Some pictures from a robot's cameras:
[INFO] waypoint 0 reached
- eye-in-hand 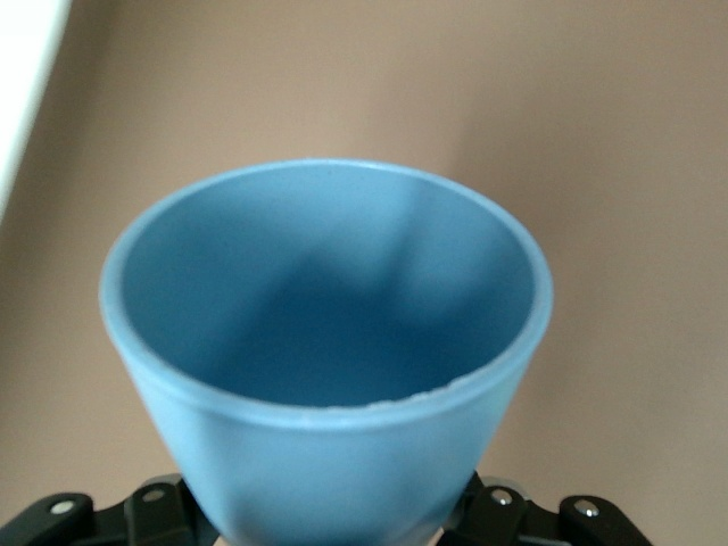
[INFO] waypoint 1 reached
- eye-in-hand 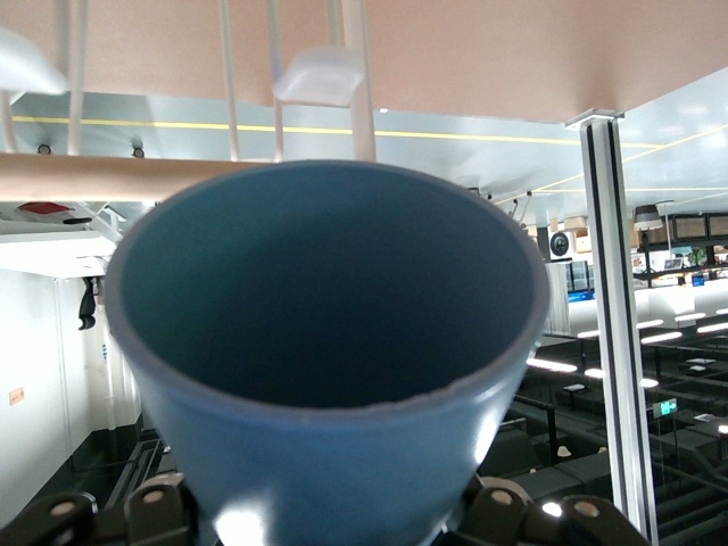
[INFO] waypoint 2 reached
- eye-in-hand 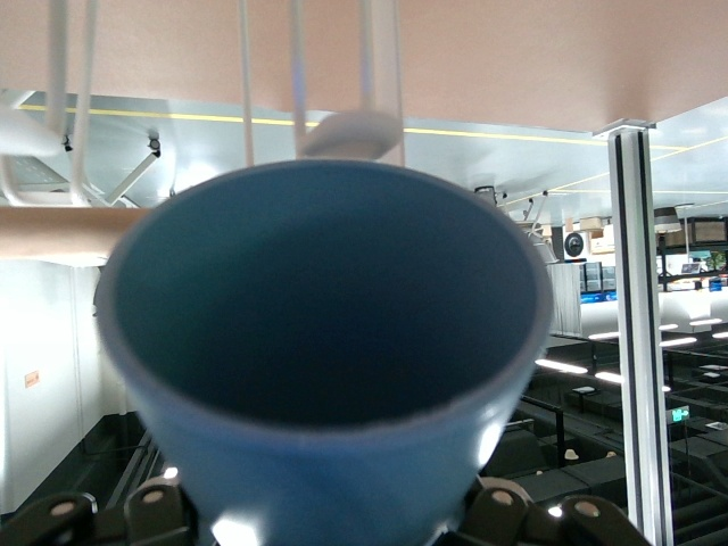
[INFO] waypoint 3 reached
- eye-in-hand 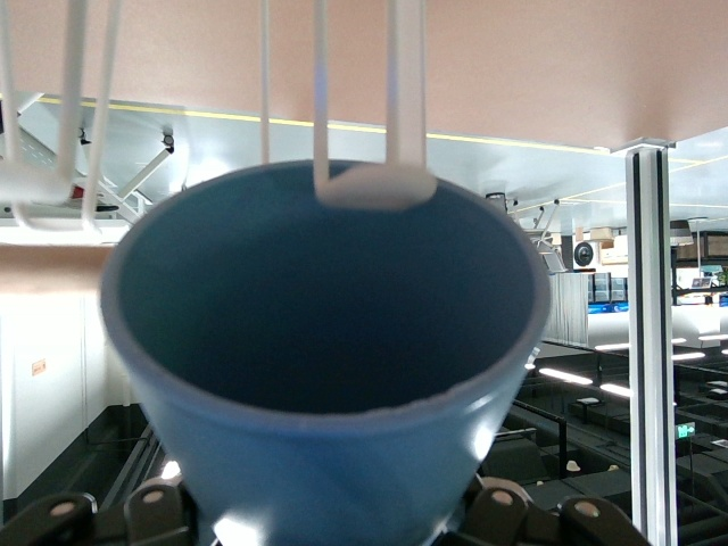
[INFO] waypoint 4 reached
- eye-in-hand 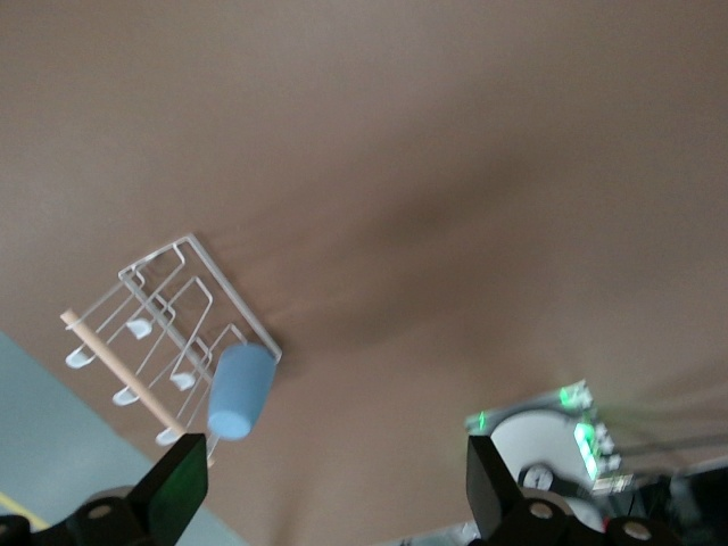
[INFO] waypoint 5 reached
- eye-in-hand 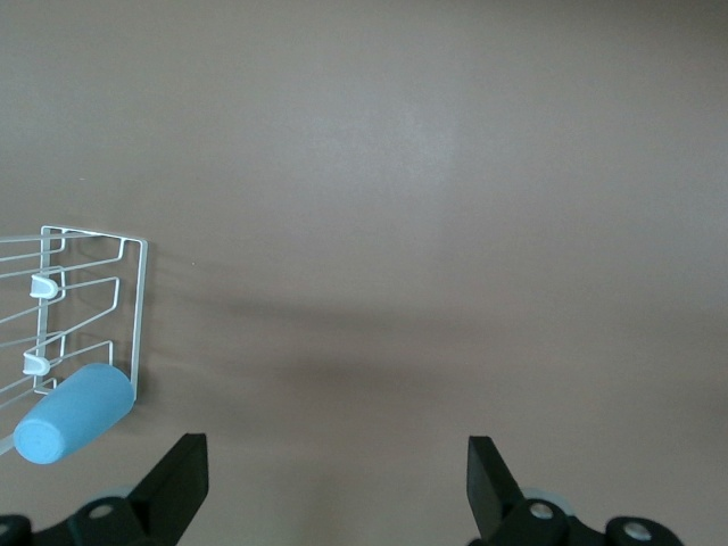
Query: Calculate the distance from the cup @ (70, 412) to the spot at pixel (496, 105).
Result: 55.3 cm
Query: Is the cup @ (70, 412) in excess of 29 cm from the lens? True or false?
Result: true
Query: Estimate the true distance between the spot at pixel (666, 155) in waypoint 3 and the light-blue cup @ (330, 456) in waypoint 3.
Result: 70.8 cm
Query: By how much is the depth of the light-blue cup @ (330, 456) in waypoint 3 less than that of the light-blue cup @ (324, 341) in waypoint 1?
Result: 8.9 cm
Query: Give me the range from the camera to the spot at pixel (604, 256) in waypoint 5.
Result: 51.9 cm
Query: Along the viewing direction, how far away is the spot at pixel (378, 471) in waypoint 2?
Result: 8.1 cm
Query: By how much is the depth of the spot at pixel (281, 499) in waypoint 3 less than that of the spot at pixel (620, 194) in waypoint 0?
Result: 30.3 cm
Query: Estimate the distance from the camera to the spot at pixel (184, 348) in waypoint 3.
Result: 12.7 cm
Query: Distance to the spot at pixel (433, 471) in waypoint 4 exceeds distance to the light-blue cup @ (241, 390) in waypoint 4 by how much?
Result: 20.2 cm
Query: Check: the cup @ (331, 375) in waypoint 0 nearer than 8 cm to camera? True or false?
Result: false
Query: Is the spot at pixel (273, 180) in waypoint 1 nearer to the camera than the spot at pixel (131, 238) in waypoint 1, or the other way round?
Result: the spot at pixel (131, 238) in waypoint 1
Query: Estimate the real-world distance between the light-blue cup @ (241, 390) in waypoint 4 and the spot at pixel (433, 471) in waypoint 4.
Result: 37.9 cm
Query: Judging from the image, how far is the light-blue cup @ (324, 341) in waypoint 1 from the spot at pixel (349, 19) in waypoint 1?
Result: 13.7 cm
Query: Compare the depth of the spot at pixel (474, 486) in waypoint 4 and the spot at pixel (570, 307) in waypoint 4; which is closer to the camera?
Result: the spot at pixel (474, 486) in waypoint 4
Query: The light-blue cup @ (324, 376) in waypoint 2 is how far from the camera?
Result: 16.8 cm
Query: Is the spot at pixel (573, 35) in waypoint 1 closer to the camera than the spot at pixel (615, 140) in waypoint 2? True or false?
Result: true
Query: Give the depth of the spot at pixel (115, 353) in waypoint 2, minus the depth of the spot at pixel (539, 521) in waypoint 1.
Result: -2.3 cm
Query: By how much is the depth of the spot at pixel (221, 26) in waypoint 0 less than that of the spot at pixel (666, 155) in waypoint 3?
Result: 22.6 cm
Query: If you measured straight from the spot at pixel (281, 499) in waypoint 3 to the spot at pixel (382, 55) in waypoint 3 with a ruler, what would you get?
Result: 34.2 cm
